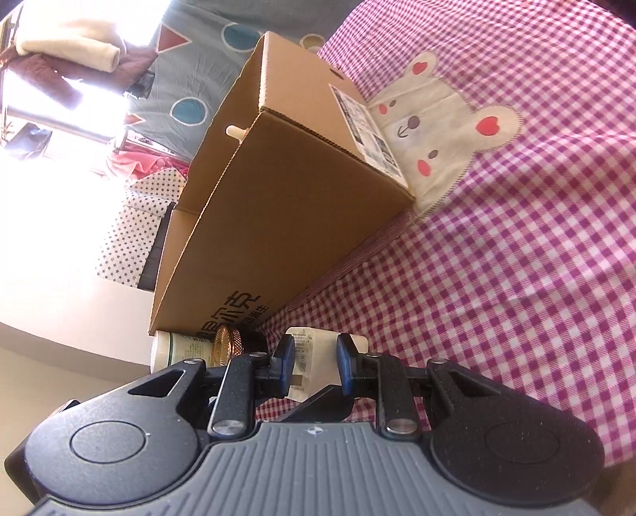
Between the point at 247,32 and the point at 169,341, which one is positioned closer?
the point at 169,341

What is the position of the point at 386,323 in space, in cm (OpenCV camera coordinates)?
(4.2, 3.1, 17.0)

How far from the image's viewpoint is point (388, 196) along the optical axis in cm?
16.8

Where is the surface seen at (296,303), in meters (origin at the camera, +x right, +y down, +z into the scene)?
(-0.017, 0.028, 0.254)

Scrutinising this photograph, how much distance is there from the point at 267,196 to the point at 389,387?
0.12 m

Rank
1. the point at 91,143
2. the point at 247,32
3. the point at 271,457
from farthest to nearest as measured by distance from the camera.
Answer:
the point at 91,143
the point at 247,32
the point at 271,457

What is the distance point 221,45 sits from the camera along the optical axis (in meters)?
1.07

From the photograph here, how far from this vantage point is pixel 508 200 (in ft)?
0.40

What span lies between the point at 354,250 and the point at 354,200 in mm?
50

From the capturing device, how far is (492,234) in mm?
126

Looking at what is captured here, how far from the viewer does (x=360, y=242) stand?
203 millimetres

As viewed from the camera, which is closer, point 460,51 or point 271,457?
point 271,457

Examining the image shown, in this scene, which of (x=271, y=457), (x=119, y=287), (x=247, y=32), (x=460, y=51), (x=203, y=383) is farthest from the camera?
(x=247, y=32)

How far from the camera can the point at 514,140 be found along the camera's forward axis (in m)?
0.12

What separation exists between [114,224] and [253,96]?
1.06 metres

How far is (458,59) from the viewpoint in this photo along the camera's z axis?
15.8cm

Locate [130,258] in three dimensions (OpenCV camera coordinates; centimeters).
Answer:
(-73.1, -4.9, 100.6)

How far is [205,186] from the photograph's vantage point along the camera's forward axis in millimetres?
383

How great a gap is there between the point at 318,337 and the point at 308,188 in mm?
78

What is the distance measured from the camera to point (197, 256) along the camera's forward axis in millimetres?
189

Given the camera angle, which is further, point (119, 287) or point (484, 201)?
point (119, 287)

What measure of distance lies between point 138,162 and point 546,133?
77.59 inches

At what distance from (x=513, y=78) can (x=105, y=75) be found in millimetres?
1204
